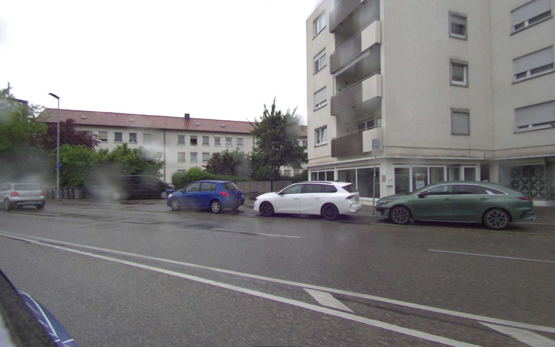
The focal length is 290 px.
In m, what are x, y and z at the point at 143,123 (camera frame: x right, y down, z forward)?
(-19.95, -7.29, 44.46)

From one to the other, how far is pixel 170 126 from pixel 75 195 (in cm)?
2323

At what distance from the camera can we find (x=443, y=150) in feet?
52.9

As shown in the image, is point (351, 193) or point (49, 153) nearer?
point (351, 193)

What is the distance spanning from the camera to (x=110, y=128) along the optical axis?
4134 centimetres

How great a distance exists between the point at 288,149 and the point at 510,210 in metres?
24.0

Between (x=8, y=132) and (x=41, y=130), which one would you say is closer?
(x=8, y=132)

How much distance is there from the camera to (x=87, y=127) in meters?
40.3

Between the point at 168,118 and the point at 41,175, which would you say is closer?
the point at 41,175

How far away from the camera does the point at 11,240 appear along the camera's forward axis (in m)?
7.19

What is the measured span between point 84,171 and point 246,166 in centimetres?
1414

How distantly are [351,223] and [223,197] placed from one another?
5955mm

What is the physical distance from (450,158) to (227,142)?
120ft

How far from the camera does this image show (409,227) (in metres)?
9.36

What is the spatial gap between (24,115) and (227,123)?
3000 cm

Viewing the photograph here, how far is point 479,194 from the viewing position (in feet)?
29.0

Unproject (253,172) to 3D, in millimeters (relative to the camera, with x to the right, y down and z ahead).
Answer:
(-2005, 25, 28867)

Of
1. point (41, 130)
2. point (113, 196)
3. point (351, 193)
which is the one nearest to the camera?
point (351, 193)

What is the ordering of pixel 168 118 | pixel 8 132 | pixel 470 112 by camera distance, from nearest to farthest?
pixel 470 112, pixel 8 132, pixel 168 118

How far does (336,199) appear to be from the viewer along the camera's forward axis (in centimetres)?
1080

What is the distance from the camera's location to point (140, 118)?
1831 inches

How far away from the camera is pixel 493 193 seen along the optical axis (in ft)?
28.4

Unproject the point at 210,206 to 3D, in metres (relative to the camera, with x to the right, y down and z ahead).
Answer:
(-3.00, 1.60, 13.80)
